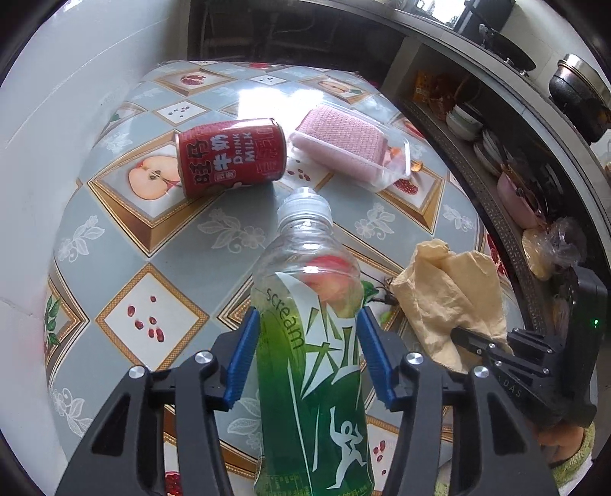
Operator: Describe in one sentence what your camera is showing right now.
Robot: My gripper is around a clear bottle with a green label above a patterned tablecloth, where a red can, a pink item in clear packaging and a beige cloth are lying, with kitchen shelves to the right.
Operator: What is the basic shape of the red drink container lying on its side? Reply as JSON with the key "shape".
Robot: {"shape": "cylinder"}
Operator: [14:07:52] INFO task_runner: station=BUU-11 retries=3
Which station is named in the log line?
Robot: Station BUU-11
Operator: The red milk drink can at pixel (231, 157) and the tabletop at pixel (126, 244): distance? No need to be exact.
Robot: Close to 12 centimeters.
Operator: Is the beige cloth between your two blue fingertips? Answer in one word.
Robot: No
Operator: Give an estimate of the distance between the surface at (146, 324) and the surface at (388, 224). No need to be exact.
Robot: Roughly 25 centimeters.
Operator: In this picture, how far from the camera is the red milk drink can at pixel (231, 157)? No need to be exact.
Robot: Roughly 17 centimeters.
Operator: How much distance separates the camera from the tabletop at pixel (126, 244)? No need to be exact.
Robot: Maybe 16 centimeters.
